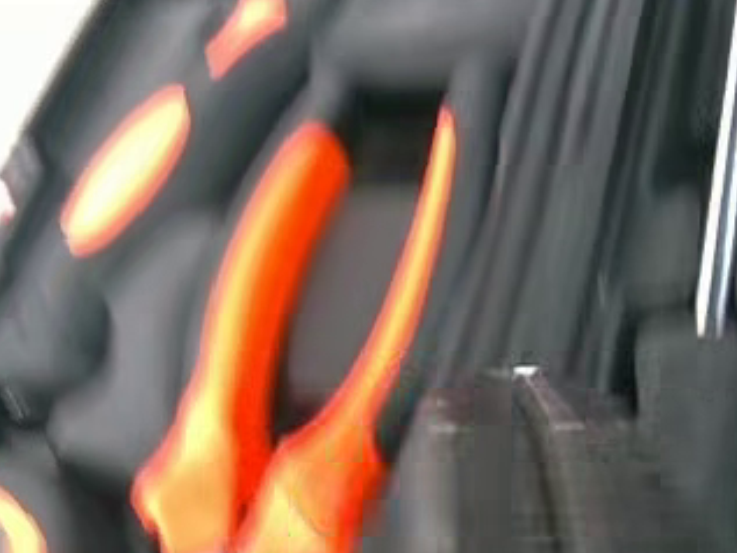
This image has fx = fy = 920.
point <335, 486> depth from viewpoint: 14 cm
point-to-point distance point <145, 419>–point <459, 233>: 7 cm
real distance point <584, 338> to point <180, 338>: 8 cm
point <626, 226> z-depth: 14 cm
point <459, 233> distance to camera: 15 cm
